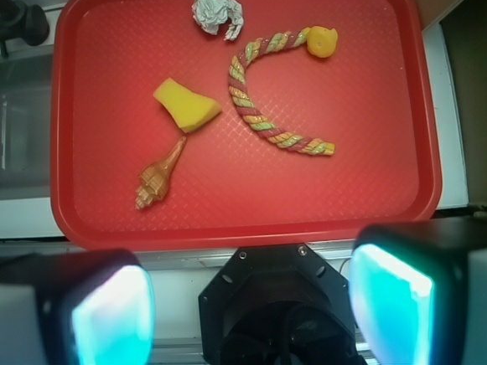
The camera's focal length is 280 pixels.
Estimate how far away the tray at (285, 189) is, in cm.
30.5
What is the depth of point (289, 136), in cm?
28.8
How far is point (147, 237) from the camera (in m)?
0.283
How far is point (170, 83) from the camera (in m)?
0.276
